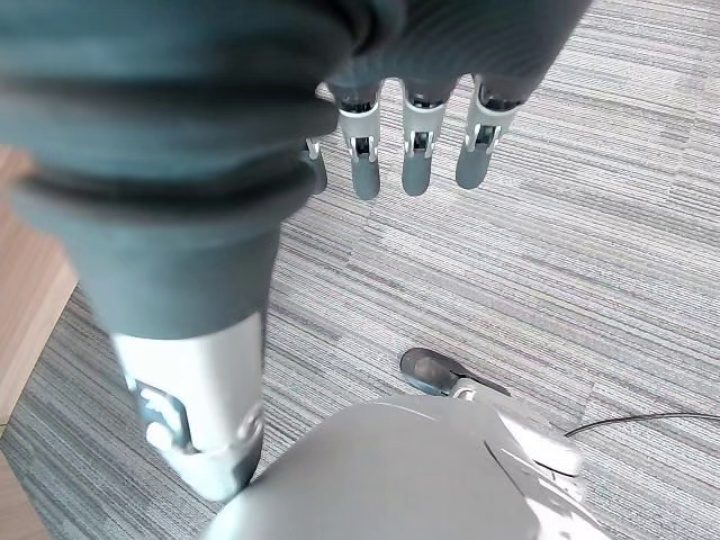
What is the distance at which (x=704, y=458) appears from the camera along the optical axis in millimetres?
473

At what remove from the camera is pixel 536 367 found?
542mm

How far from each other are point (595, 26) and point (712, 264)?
0.421 metres

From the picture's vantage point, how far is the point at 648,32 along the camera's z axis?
1.847 feet

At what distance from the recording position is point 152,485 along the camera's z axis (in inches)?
26.95

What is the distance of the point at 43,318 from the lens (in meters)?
0.775

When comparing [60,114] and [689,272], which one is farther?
[689,272]

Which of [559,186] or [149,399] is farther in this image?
[559,186]

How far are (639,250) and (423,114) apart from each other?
22.13 inches

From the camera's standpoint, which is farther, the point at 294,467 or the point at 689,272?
the point at 689,272

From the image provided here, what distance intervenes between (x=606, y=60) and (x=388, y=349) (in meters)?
0.592

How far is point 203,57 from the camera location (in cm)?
3.6

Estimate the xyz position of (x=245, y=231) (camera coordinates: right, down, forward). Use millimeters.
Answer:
(-13, -7, 47)

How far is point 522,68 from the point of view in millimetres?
72

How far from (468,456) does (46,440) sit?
3.256 ft

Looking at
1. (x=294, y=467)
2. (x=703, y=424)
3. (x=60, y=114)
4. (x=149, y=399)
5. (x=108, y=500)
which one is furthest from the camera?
(x=108, y=500)

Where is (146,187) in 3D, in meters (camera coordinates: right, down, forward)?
(-0.022, -0.011, 0.041)

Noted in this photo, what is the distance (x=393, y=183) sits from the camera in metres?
0.599

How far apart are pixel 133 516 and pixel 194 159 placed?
0.899 meters

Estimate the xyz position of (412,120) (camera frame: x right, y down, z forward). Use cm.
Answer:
(2.9, -7.0, 14.9)

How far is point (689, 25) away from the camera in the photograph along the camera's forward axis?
54.6 centimetres

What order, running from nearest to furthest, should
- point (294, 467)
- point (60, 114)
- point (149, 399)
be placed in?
point (60, 114) → point (149, 399) → point (294, 467)

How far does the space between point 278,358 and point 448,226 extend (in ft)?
1.227
